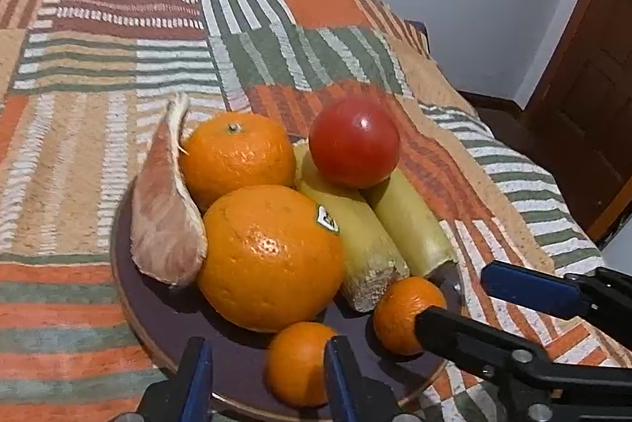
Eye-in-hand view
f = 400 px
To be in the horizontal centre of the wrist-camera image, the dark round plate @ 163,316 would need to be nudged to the right.
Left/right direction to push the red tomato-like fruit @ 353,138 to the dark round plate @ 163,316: left.
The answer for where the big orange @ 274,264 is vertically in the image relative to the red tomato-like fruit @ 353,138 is down.
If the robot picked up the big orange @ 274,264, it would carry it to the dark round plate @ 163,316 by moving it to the left in the frame.
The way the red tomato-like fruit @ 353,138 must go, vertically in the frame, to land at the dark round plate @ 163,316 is down.
